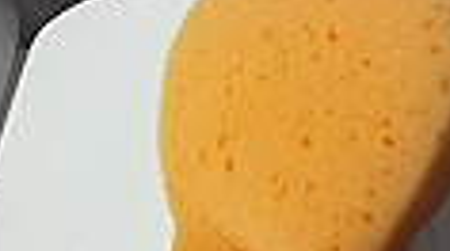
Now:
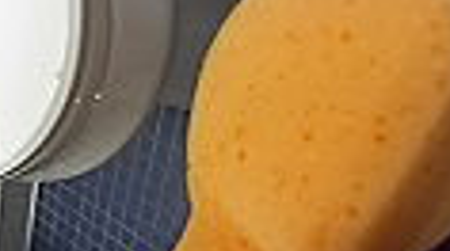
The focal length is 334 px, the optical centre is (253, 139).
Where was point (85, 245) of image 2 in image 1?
out of view
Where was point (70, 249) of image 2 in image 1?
out of view
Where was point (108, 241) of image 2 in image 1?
out of view
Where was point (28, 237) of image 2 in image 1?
out of view
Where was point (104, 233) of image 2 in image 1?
out of view
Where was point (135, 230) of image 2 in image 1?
out of view
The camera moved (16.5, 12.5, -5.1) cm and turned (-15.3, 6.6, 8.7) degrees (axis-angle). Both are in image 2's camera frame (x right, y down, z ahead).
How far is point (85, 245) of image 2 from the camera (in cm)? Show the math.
Match in image 1: out of view, so can't triangulate
Estimated depth ~ 96.4 cm
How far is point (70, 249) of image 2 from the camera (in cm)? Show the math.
Match in image 1: out of view, so can't triangulate
Estimated depth ~ 100.0 cm
